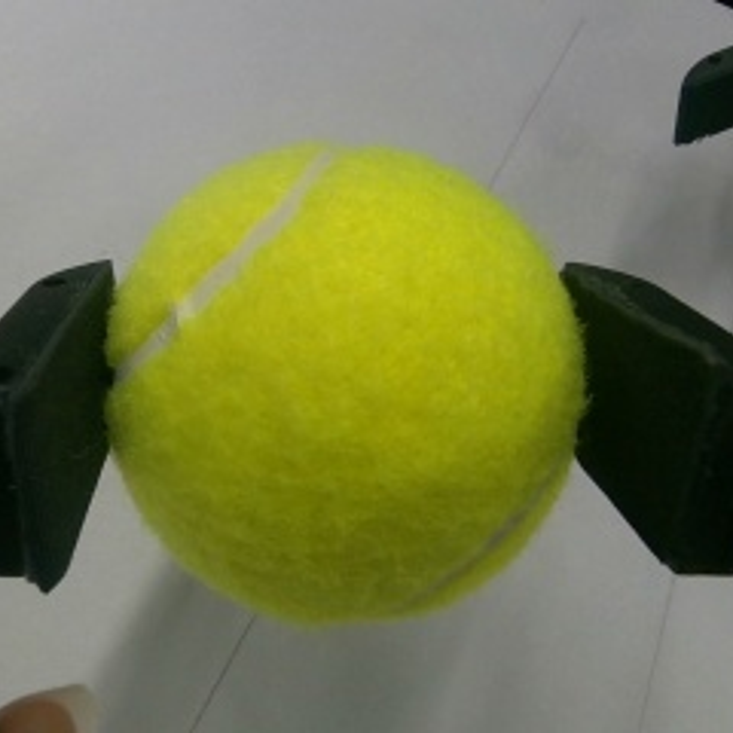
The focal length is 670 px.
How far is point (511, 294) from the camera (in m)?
0.086
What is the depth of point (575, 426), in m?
0.094
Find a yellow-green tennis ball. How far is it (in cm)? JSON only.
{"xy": [343, 404], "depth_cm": 7.9}
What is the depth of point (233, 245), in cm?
8.5
